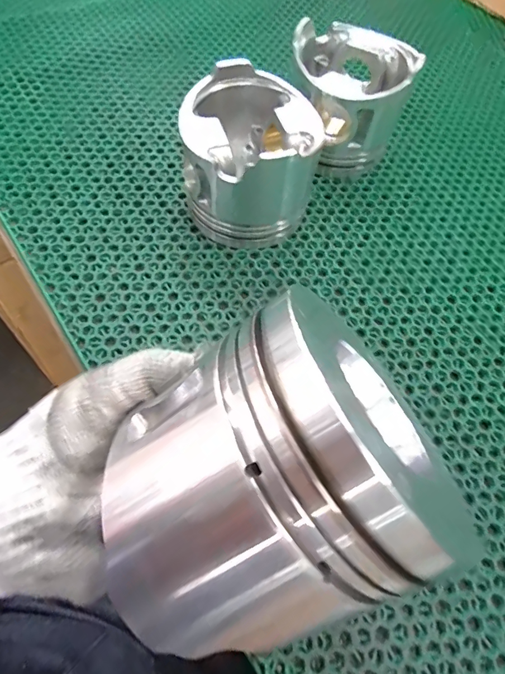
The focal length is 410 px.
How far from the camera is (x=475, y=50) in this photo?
0.545m

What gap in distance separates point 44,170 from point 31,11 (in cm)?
25.9

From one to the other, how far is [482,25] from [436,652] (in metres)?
0.722

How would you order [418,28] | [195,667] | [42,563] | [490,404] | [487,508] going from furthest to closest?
[418,28]
[195,667]
[490,404]
[487,508]
[42,563]

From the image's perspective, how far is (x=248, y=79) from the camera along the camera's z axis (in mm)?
340

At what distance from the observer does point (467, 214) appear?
16.35 inches

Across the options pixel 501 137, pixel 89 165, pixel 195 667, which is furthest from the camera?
pixel 501 137

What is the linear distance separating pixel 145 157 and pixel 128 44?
0.700 feet

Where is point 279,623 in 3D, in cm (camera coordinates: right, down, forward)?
(0.9, 10.2, 14.7)

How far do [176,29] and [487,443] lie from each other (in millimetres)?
601

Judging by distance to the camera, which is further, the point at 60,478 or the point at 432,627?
the point at 432,627

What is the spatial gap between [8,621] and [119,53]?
0.603m

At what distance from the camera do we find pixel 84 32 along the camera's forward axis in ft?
1.637

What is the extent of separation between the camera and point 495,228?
1.341ft

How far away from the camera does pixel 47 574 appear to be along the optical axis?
0.496 feet

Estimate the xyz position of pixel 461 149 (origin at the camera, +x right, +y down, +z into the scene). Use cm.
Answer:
(23.0, -20.7, 45.7)

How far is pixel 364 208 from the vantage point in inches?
16.12

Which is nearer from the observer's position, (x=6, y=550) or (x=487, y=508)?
(x=6, y=550)

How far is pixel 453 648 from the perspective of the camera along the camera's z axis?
0.834ft

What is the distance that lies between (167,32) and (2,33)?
19.4cm

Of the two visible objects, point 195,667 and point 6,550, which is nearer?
point 6,550

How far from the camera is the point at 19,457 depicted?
0.160 m

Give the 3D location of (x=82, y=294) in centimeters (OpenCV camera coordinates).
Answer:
(-14.1, -3.5, 34.4)
